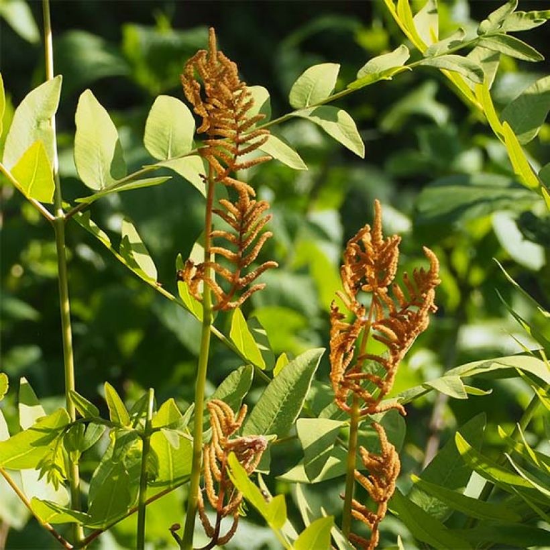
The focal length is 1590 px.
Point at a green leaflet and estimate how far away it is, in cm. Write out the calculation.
Position in the image: (467, 502)
Opposite edges: (412, 478), (519, 520)
Size in pixels = √((519 − 412)² + (520 − 478)²) = 115 px
Actual size ≈ 5.3 cm
Depth = focal length × actual size ÷ size in pixels = 1590 × 5.3 ÷ 115 = 73.3 cm
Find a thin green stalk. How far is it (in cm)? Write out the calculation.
Position in the image: (350, 467)
Opposite edges: (346, 537), (355, 395)
Size in pixels = √((355 − 346)² + (537 − 395)²) = 142 px
Actual size ≈ 6.3 cm
Depth = focal length × actual size ÷ size in pixels = 1590 × 6.3 ÷ 142 = 70.5 cm
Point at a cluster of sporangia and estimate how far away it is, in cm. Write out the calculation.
Position in the image: (239, 254)
Opposite edges: (210, 29), (227, 540)
Size in pixels = √((227 − 210)² + (540 − 29)²) = 511 px
Actual size ≈ 22.5 cm
Depth = focal length × actual size ÷ size in pixels = 1590 × 22.5 ÷ 511 = 70.0 cm
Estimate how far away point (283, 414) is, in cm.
74.9
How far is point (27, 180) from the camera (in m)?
0.767
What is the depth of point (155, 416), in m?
0.731
